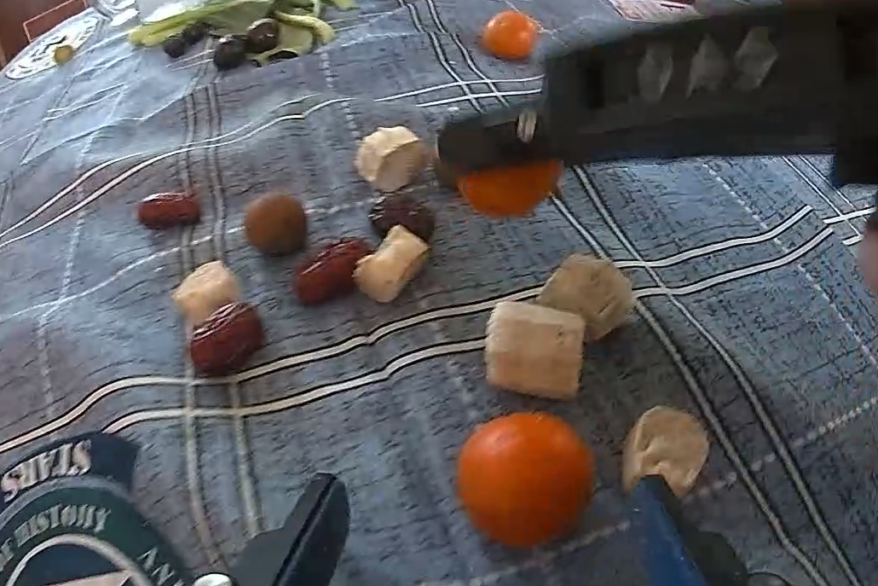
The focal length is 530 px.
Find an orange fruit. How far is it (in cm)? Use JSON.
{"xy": [526, 469], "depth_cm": 11.9}
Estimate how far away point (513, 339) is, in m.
0.145
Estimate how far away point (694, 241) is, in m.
0.198
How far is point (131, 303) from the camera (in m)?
0.172
